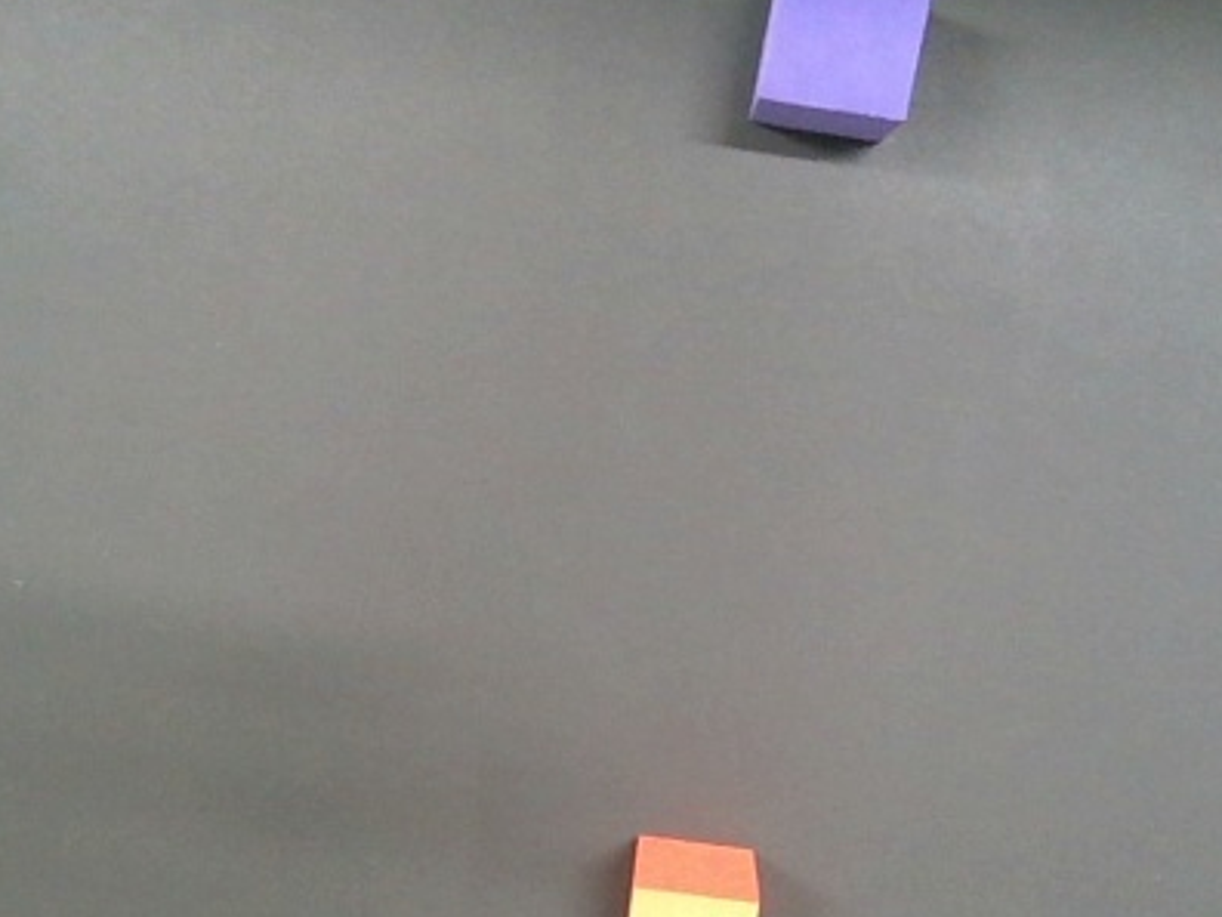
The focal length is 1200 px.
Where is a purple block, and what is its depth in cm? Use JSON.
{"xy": [847, 16], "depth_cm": 49.0}
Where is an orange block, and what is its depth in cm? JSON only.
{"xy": [695, 893], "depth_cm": 57.0}
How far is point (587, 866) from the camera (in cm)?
63.2
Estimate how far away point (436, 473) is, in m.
0.59
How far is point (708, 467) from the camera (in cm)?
58.2
